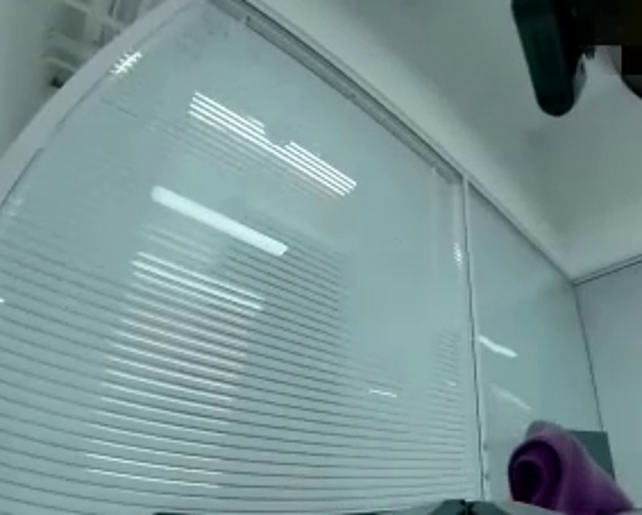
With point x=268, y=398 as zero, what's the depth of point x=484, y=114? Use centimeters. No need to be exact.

~143 cm.

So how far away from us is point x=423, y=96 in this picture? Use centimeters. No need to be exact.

~164 cm.

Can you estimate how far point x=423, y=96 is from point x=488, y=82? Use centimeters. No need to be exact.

~121 cm.

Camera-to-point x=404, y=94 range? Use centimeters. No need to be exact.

~154 cm.

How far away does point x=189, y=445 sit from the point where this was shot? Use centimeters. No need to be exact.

~56 cm.

